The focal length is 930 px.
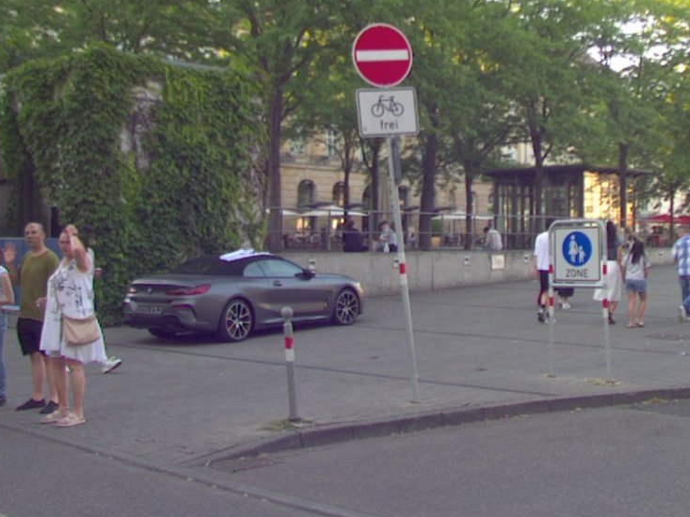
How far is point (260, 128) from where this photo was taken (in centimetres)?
1990

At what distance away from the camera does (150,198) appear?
58.6 feet

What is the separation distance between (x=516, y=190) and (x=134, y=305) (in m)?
41.1

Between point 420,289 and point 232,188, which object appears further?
point 420,289

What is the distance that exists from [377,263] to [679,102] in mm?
19026

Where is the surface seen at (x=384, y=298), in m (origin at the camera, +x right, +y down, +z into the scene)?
(0.97, 0.93, 22.86)

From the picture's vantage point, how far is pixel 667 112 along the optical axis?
3749 centimetres

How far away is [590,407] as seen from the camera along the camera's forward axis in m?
9.17

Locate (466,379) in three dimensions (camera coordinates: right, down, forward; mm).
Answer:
(1366, 1317, 10456)

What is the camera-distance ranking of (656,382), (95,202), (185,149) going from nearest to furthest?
(656,382), (95,202), (185,149)

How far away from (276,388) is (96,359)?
233 cm

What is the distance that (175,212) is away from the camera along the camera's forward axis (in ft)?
59.9

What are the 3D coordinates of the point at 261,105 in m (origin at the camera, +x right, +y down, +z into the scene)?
(-1.80, -3.21, 20.07)

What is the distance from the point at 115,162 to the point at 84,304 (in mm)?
9372

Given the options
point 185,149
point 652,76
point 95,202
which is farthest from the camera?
point 652,76

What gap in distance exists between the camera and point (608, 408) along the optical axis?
30.0ft

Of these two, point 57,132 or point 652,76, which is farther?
point 652,76

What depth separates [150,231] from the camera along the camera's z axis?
58.4 feet

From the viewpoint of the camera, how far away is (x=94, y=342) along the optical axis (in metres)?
8.45

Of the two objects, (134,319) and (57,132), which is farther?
(57,132)

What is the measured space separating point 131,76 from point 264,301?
18.0 feet

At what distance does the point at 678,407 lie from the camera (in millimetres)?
9107

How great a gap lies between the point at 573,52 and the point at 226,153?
644 inches
